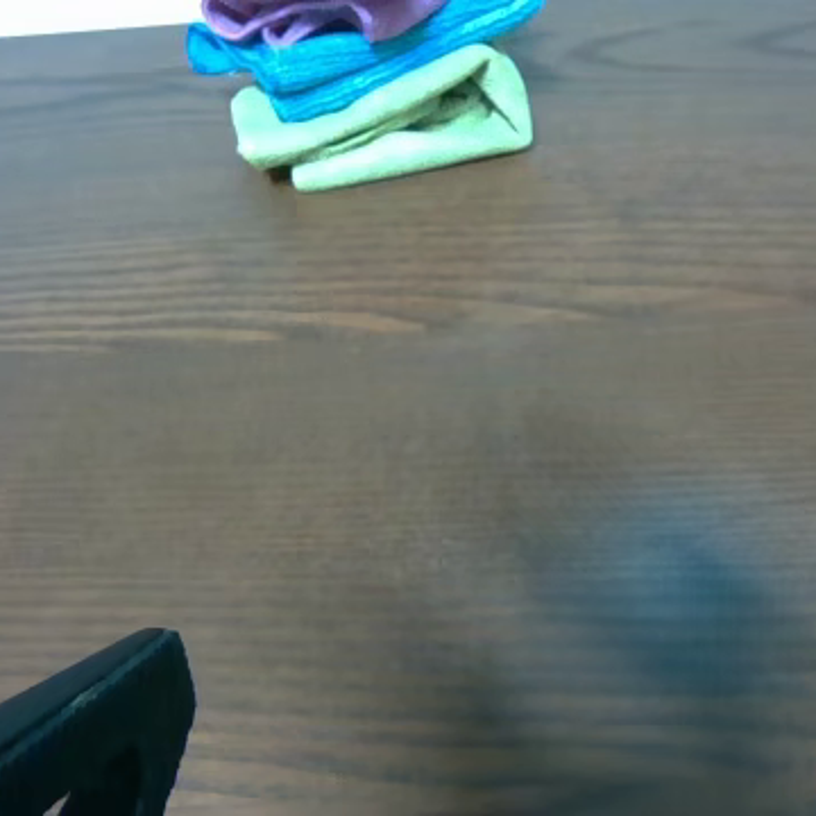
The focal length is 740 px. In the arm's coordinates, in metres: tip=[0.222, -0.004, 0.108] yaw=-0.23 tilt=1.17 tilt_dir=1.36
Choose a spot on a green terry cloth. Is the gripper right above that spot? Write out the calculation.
Green terry cloth: at (447, 116)
Going straight down, the gripper lands: below the picture
Error right in the picture: about -0.044 m
Error up in the picture: about 0.338 m
Picture right, in the arm's axes = (cos(yaw), sin(yaw)) = (cos(-0.23), sin(-0.23)) = (0.974, -0.228)
Picture up, in the arm's axes = (-sin(yaw), cos(yaw)) = (0.228, 0.974)
Move = error right * picture right + error up * picture up = -0.044 * (0.974, -0.228) + 0.338 * (0.228, 0.974) = (0.034, 0.339) m
Target = tip + move = (0.222, -0.004) + (0.034, 0.339) = (0.256, 0.335) m
Length of the move = sqrt(0.034^2 + 0.339^2) = 0.341 m
Lined up (within 0.02 m)? 0.341 >= 0.02, so no
